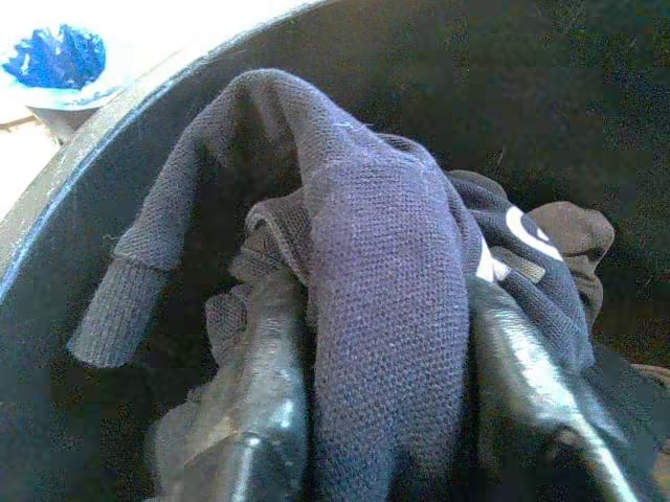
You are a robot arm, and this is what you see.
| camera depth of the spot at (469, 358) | 69mm. |
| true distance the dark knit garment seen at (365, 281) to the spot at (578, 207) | 211mm. |
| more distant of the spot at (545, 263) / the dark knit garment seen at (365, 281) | The spot at (545, 263). |
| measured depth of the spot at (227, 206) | 120mm. |
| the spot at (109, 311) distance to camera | 101mm. |
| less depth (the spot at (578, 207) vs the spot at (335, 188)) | The spot at (335, 188). |
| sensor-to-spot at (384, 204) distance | 75mm. |
